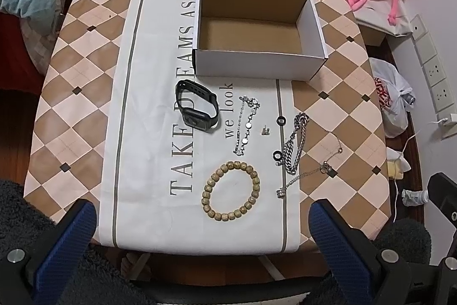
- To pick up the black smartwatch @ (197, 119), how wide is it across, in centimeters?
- Something like 5.6 cm.
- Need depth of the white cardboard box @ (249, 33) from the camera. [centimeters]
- Around 40.2 cm.
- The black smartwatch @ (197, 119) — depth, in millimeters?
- I'd say 333 mm.
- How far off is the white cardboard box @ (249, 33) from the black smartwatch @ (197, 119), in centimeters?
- Roughly 17.9 cm in a straight line.
